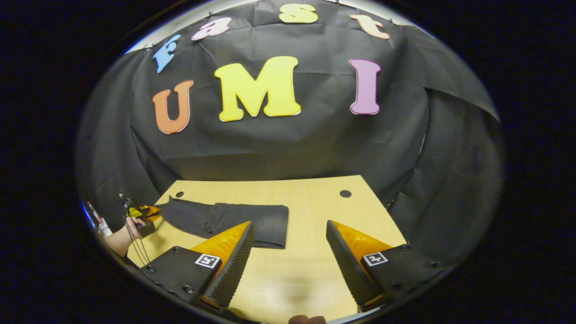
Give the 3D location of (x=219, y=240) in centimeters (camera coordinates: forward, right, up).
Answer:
(9.8, -6.0, -7.2)

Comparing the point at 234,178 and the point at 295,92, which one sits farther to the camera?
the point at 234,178

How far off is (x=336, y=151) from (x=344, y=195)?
0.763 feet

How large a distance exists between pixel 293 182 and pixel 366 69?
713 millimetres

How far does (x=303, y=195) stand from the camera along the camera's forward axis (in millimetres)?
613

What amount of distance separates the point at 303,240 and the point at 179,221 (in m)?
0.51

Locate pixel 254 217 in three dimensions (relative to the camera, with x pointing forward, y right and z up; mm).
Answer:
(461, -120, -203)

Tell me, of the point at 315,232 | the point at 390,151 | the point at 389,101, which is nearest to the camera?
the point at 315,232

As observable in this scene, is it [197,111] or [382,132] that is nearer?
[197,111]

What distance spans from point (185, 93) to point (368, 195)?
1.01 m

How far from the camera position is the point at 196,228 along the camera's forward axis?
398mm

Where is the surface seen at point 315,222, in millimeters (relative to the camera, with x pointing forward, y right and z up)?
(468, 91, -227)

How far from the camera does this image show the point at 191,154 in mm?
606

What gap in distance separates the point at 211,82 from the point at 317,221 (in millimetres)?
781

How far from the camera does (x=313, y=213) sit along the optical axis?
0.51m

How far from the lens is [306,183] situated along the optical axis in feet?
2.27

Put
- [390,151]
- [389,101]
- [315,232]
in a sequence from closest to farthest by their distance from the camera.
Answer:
1. [315,232]
2. [389,101]
3. [390,151]

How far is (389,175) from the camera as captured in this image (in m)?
0.70

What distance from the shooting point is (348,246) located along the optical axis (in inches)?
3.54

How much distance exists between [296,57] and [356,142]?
0.51 m

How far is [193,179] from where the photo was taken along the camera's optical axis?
72.4 centimetres

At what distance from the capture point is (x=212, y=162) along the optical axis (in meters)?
0.65

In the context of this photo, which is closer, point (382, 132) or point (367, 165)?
point (382, 132)
